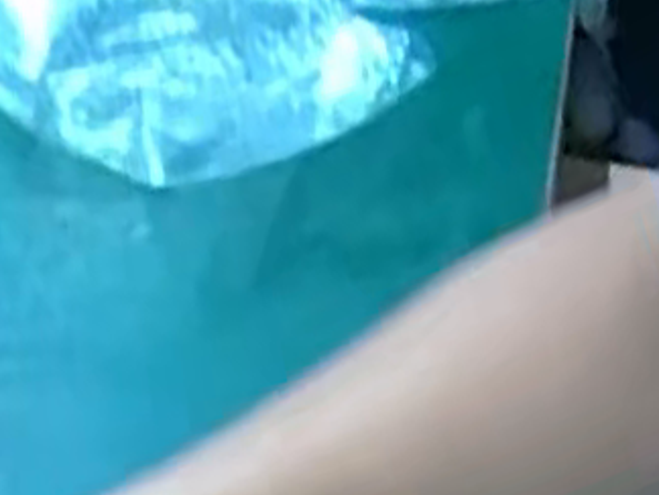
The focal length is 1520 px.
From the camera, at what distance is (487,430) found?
40.2cm

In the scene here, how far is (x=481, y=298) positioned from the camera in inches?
16.18

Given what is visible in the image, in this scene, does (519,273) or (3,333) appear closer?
(519,273)

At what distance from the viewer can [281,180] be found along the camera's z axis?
544mm

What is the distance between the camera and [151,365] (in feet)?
1.661

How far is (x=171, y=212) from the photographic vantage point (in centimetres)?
54.3

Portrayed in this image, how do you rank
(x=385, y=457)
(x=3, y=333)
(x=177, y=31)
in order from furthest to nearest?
(x=177, y=31)
(x=3, y=333)
(x=385, y=457)

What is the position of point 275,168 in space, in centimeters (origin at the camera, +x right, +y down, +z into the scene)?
(-2.0, -2.9, 54.4)

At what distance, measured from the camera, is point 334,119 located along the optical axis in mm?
556

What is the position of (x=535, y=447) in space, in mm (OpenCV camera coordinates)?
(54, 52, 407)

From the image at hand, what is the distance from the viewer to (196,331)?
51.2 centimetres

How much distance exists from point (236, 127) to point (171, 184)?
31 mm

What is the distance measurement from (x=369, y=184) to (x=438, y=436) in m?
0.175

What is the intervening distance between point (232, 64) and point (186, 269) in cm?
9.3

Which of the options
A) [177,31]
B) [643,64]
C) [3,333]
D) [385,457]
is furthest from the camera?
[643,64]

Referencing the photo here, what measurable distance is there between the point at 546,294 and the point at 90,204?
200 millimetres

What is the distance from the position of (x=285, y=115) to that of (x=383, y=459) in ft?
0.624

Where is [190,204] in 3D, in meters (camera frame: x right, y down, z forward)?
(-0.050, -0.015, 0.544)

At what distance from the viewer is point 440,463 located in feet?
1.306

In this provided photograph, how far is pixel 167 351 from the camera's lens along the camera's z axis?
1.669 ft

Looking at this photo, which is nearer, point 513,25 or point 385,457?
point 385,457

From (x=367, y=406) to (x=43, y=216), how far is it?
18.8 centimetres

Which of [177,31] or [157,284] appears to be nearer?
[157,284]
